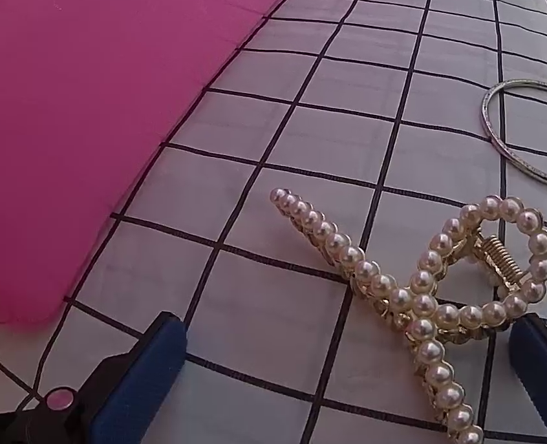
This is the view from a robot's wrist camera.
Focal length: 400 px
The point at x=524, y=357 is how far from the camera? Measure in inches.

Approximately 3.5 inches.

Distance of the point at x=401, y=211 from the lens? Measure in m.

It's 0.134 meters away.

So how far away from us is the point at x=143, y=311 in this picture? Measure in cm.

The camera is 12.7 centimeters from the point at x=143, y=311.

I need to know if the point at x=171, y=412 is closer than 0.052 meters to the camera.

no

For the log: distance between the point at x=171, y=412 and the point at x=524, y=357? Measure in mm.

Around 102 millimeters, point to point.

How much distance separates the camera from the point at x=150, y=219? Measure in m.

Roughly 0.148 meters.

